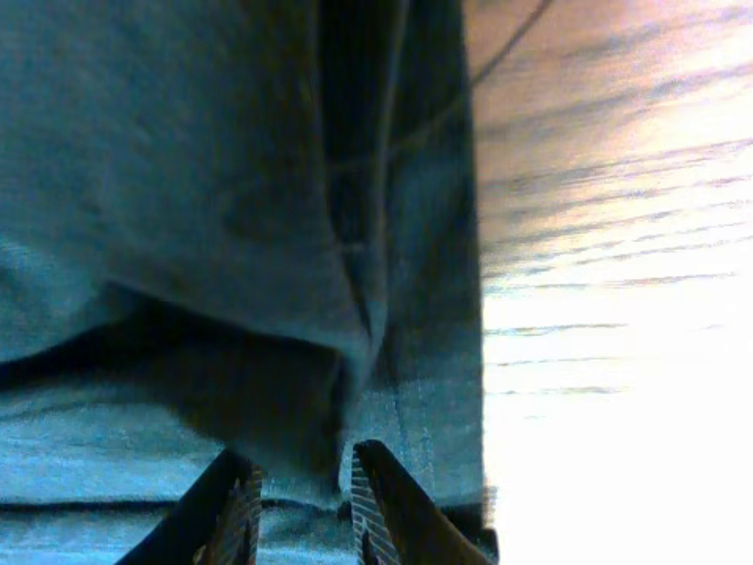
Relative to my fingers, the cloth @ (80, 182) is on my left.
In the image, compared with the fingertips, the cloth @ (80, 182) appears higher.
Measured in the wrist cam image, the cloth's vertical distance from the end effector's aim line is 5.3 cm up.
